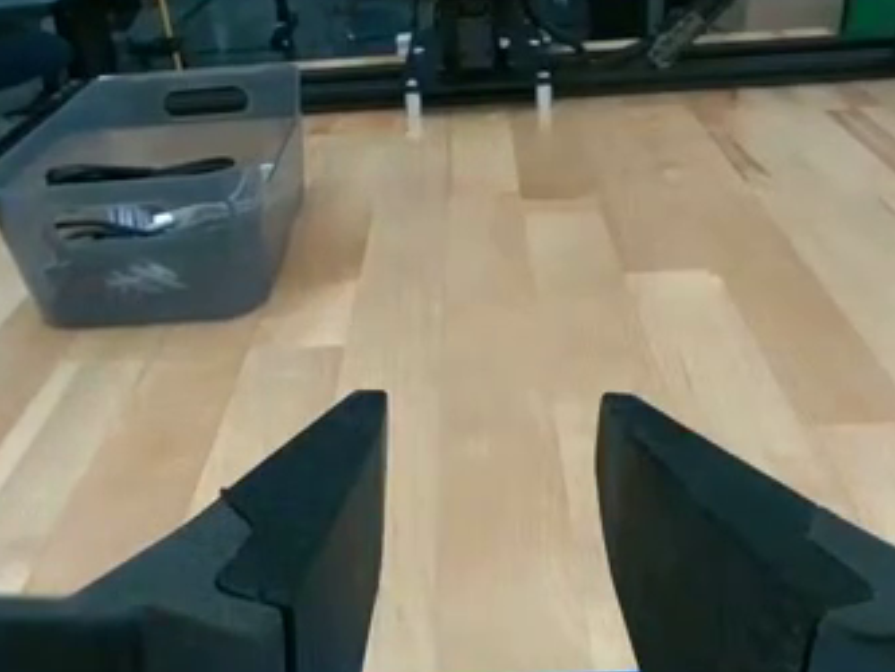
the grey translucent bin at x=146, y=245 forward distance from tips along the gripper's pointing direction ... 32.5 cm
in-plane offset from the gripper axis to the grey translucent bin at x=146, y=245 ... 14.7 cm left / 7.9 cm down
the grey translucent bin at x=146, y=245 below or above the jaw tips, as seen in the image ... above
